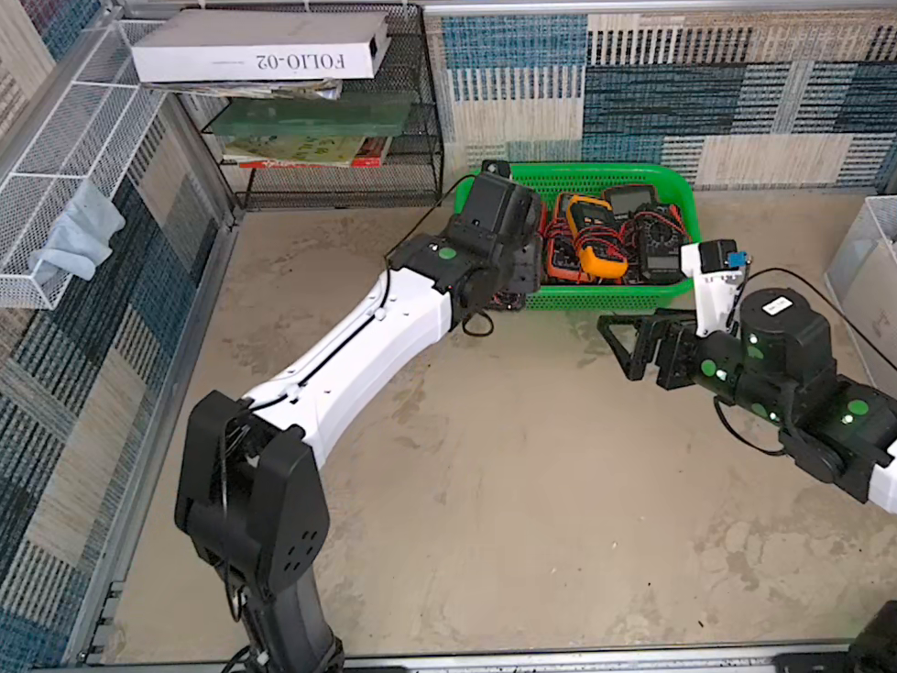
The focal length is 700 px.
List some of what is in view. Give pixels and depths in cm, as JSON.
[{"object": "red ANENG multimeter", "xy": [623, 200], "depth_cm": 109.2}, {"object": "green book on shelf", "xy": [299, 129], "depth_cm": 94.8}, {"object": "black wire shelf rack", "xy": [418, 165], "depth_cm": 103.0}]
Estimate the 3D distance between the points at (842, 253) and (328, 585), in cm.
85.9
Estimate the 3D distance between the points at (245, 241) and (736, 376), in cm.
89.2
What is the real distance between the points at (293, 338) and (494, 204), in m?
0.55
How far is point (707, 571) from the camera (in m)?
0.84
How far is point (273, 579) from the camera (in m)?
0.47
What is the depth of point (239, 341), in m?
1.05
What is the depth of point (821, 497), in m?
0.90
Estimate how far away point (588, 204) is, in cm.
105.5
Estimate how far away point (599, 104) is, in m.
1.13
